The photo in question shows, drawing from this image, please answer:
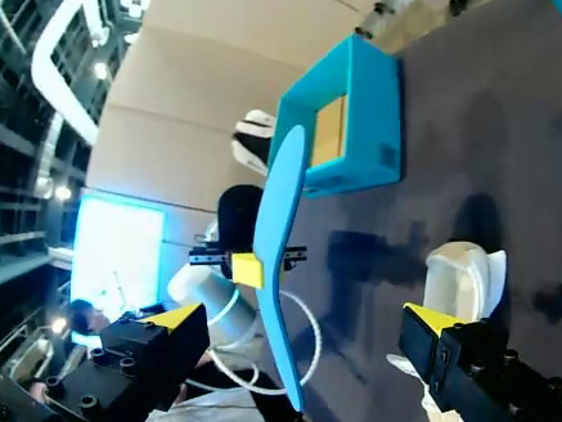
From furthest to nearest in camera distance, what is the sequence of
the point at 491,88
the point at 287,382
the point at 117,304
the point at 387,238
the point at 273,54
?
the point at 273,54
the point at 117,304
the point at 387,238
the point at 491,88
the point at 287,382

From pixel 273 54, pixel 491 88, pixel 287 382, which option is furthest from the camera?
pixel 273 54

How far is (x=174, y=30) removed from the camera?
1.81m

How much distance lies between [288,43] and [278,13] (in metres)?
0.33

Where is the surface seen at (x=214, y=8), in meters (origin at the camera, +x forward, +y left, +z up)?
(1.683, 0.578, 1.612)

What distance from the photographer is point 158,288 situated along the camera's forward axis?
66.13 inches

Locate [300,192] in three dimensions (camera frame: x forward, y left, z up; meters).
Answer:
(0.191, -0.014, 0.013)

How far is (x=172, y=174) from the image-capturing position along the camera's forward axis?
191.1 cm

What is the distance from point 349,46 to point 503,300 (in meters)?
0.53

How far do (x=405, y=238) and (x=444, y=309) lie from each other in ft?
0.57

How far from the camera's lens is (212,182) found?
2041 millimetres

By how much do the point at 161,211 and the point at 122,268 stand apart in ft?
1.56

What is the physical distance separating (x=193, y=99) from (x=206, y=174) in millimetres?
609

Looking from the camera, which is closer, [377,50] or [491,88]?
[491,88]

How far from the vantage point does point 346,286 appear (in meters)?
0.58

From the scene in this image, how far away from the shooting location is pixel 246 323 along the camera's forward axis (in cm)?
46.2

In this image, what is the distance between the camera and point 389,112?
48.7cm

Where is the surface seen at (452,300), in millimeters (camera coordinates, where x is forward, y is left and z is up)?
(304, -232, -125)

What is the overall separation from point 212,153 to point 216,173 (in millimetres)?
153

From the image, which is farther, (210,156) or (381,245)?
(210,156)

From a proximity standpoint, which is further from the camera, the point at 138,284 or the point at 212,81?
the point at 212,81

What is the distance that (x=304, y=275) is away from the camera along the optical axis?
76.7cm

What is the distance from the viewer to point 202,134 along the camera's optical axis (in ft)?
6.51
